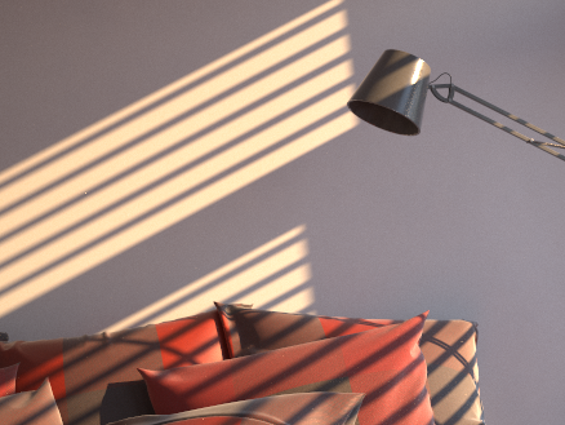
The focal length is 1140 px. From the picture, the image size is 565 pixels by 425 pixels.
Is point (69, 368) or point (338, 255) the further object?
point (338, 255)

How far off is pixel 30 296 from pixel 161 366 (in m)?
0.55

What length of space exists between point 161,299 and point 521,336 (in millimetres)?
1078

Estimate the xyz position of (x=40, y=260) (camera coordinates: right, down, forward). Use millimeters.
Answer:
(-692, 139, 3313)

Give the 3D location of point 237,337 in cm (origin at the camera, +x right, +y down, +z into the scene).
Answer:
(-12, 34, 309)

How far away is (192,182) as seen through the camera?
3.35 meters

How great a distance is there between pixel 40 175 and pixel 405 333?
1184 mm

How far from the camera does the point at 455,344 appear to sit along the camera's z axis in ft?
10.3

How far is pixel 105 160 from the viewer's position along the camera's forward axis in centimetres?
334

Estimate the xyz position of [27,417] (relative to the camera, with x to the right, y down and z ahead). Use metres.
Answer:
(-0.61, 0.49, 2.71)

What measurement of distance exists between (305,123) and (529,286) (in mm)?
825

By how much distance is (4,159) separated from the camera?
3319mm

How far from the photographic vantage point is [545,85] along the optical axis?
343 centimetres

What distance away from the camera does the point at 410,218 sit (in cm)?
338

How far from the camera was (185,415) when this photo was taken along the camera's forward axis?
254 centimetres

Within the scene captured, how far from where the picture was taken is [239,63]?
3.37 m

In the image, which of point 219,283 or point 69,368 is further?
point 219,283

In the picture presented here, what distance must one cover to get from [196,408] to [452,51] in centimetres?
135

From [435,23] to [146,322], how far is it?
3.98ft

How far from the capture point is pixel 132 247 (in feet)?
10.9
